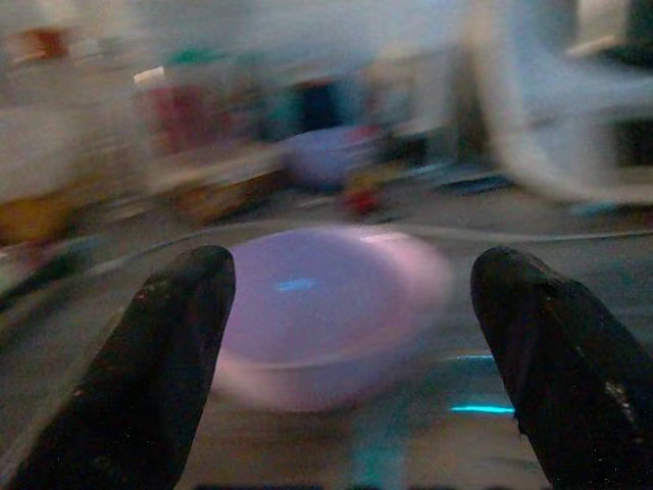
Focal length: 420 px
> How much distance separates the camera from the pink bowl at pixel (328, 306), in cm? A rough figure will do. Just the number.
29
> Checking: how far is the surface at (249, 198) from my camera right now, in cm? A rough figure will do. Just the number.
50
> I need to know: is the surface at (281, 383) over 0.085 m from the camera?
Yes.
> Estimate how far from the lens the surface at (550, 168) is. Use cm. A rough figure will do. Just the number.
40
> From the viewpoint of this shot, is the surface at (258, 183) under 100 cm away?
Yes.
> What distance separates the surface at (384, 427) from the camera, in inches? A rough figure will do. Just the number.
9
